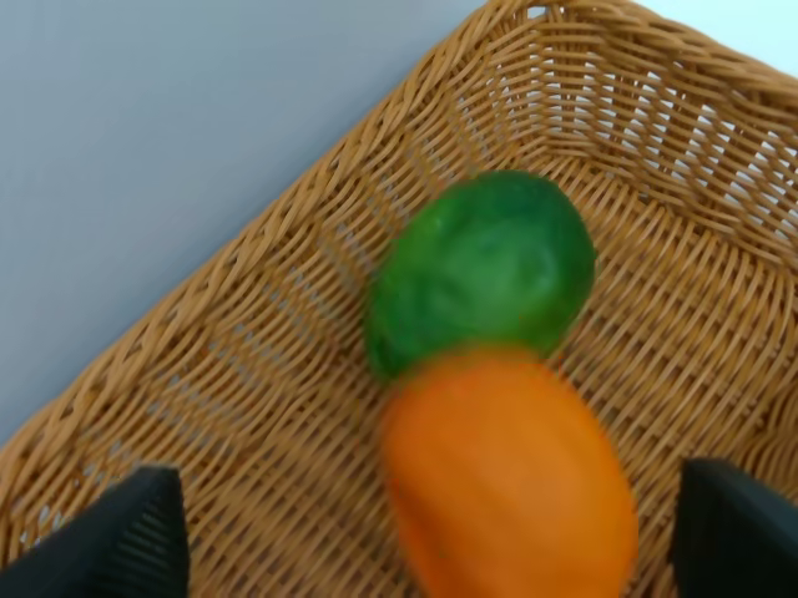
Prompt: Suppose a fan blew on the light tan basket located at (240, 385) from the side that faces the centre of the picture. Which way would it get pushed, right or left?
Response: Left

Prompt: If I flick the light tan basket located at (240, 385) sideways toward whichever left-or-right border of the image is farthest, does it go left or right?
Response: Right

